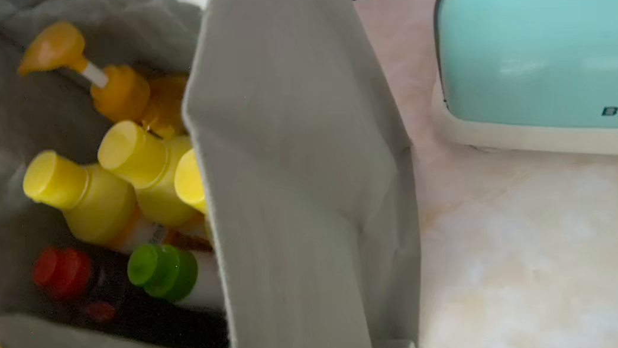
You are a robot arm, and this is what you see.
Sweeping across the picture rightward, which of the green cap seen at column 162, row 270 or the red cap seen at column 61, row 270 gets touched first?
The red cap
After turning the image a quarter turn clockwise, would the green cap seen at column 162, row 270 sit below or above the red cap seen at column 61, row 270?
Below
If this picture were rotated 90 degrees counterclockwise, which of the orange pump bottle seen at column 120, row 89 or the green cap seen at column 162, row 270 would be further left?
The orange pump bottle
